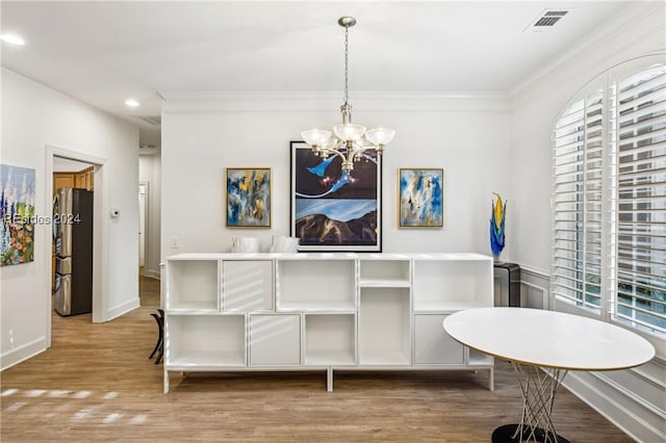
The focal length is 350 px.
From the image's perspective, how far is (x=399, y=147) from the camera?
4.03m

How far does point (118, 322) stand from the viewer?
4684 millimetres

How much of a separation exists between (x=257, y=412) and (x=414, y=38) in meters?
3.06

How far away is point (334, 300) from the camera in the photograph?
3078 mm

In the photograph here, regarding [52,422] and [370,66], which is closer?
[52,422]

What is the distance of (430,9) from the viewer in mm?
2348

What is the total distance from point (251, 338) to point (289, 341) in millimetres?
314

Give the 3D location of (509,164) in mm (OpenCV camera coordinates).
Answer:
(2005, -645, 4008)

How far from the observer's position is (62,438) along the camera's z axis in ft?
7.51

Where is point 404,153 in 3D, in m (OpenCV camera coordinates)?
(0.81, -0.78, 4.03)

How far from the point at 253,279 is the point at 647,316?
2.74 m

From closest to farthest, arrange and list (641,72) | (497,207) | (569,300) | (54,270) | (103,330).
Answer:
(641,72) → (569,300) → (497,207) → (103,330) → (54,270)

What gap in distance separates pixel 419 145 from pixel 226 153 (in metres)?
2.22

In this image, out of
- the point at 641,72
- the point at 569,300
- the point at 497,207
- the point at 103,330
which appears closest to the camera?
the point at 641,72

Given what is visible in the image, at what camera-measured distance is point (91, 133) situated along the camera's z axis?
448 cm

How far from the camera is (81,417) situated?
2.52 m

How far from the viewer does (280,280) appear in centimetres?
303

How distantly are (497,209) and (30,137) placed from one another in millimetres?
4911

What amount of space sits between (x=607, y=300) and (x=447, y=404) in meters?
1.38

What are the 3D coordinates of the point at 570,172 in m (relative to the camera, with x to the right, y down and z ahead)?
(1.95, -0.40, 2.88)

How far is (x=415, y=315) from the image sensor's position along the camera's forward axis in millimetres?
2932

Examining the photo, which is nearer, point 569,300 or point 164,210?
point 569,300

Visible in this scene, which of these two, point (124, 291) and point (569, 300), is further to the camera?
point (124, 291)
